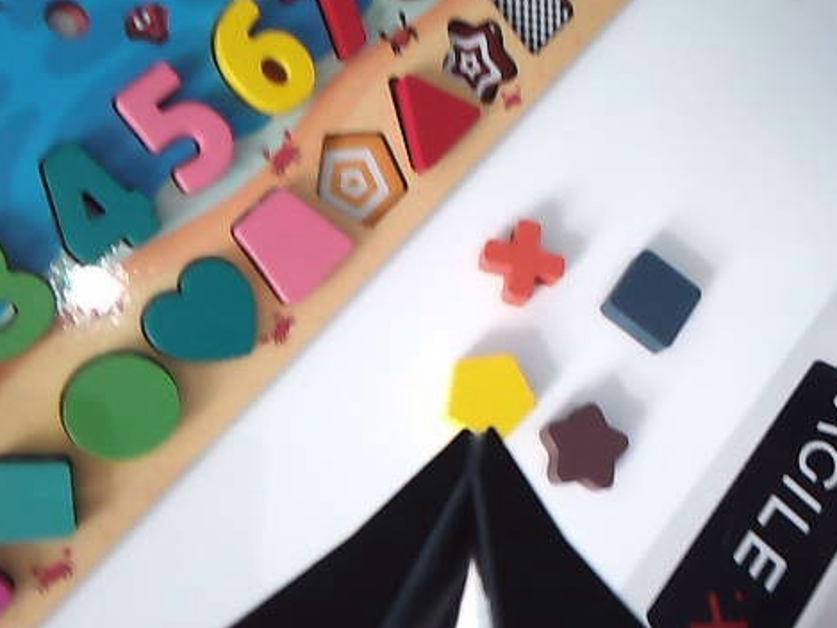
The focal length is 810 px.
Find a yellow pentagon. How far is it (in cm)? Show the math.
Position in the image: (491, 396)
Opposite edges: (452, 386), (533, 398)
Span in the image = √((533 - 452)² + (398 - 386)²) = 82 px
Actual span ≈ 3.0 cm
Depth = focal length · actual span / span in the image = 810 · 3.0 / 82 = 29.6 cm
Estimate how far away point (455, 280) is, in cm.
30.4
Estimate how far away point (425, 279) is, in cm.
30.1
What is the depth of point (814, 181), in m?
0.367
